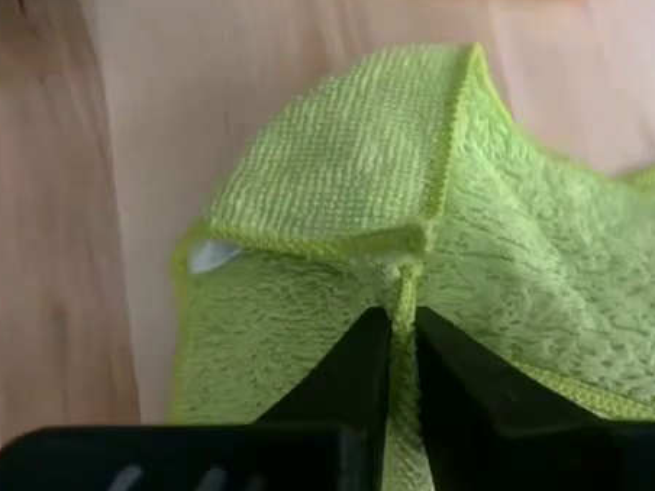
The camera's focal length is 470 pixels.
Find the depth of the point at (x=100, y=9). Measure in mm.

153 mm.

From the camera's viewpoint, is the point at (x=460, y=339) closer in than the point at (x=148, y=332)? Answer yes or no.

Yes.

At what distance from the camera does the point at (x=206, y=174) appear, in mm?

148 mm.

